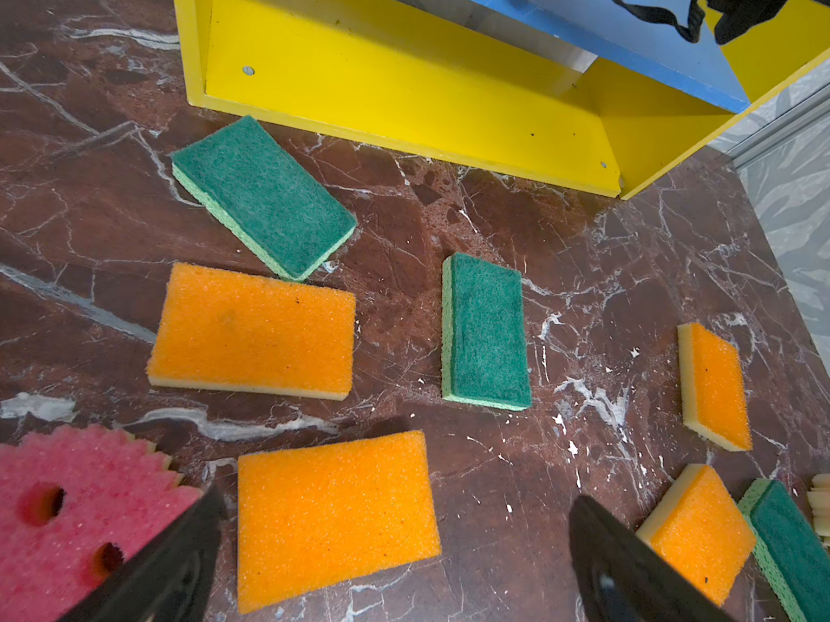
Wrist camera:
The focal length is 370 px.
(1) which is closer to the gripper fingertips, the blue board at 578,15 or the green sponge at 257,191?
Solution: green sponge
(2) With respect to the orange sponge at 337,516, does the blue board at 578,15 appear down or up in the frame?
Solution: up
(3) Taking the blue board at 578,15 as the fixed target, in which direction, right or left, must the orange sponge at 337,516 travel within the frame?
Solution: right
